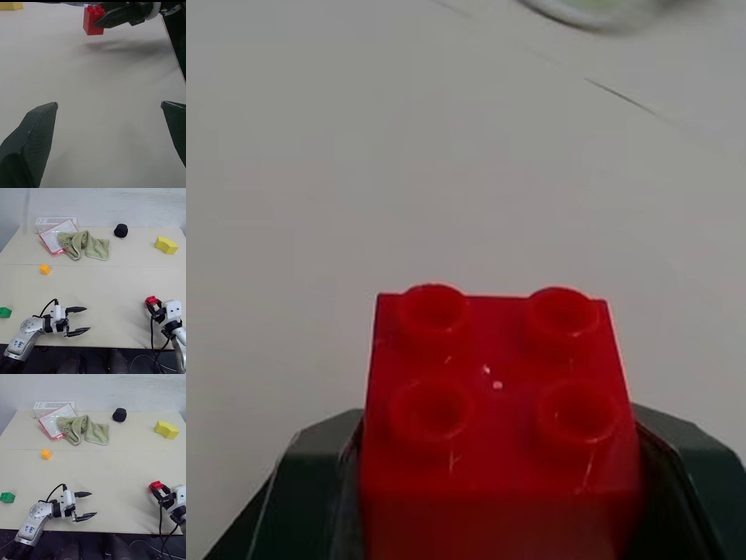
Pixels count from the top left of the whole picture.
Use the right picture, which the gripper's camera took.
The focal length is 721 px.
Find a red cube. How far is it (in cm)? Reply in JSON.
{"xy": [494, 450], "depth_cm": 7.7}
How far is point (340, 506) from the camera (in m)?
0.067
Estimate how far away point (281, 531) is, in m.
0.064
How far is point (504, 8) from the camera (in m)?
0.366
